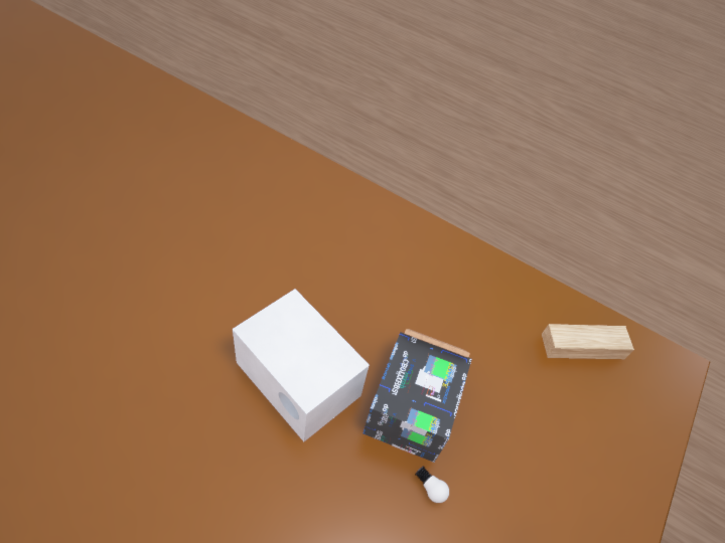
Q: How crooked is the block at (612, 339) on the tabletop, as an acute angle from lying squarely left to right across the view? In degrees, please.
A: approximately 2°
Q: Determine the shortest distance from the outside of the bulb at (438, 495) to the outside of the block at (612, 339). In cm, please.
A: approximately 19.1 cm
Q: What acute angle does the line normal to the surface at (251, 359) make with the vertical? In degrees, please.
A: approximately 89°
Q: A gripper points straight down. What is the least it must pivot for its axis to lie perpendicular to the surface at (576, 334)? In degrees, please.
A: approximately 0°
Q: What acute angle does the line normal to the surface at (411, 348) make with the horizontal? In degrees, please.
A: approximately 90°
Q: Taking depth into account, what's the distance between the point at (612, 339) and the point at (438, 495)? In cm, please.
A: approximately 26.6 cm
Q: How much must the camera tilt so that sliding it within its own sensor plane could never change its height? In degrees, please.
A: approximately 38°
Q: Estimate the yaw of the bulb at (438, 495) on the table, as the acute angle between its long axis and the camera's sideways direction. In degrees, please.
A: approximately 49°
